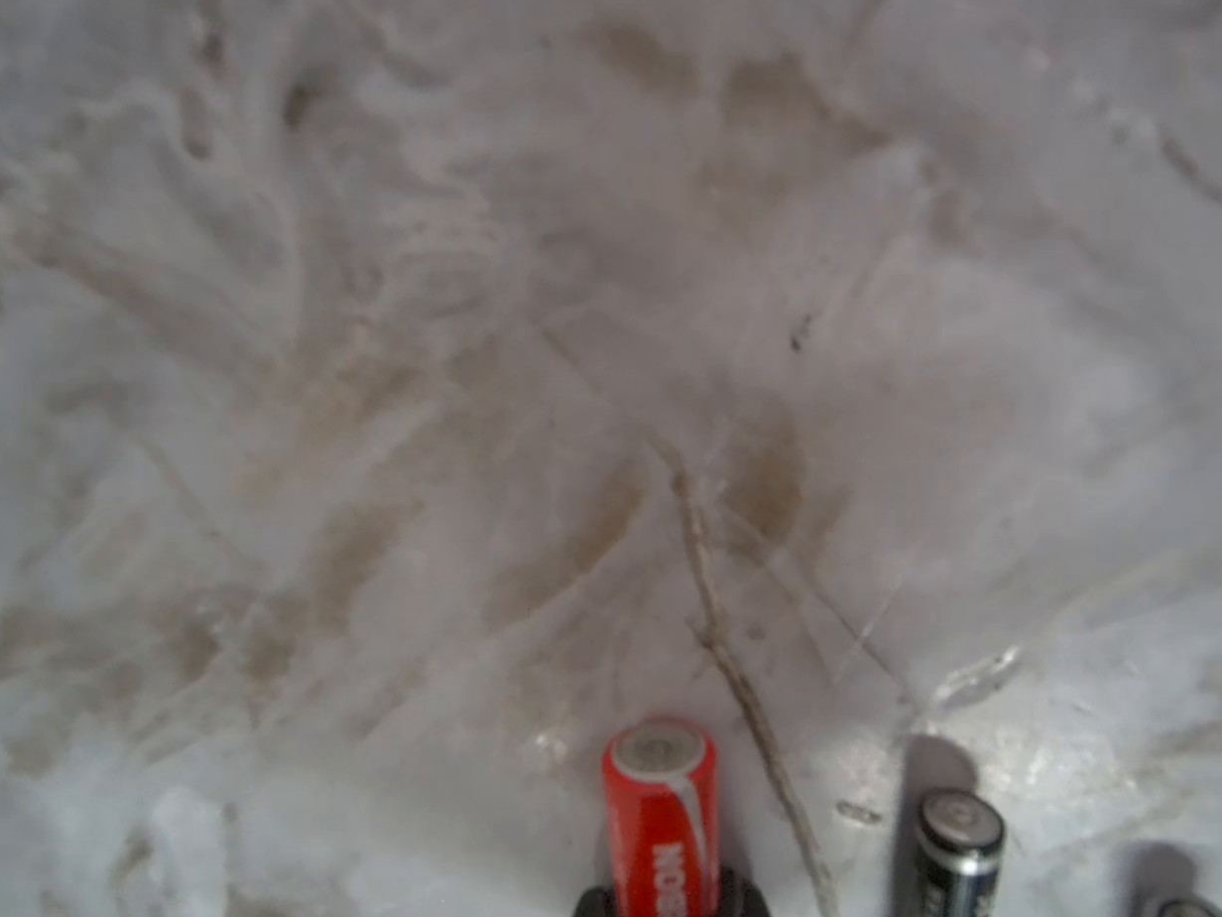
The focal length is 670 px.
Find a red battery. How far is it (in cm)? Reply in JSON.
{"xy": [660, 760], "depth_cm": 8.0}
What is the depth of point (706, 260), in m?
0.067
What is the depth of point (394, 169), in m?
0.067
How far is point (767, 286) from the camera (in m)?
0.067
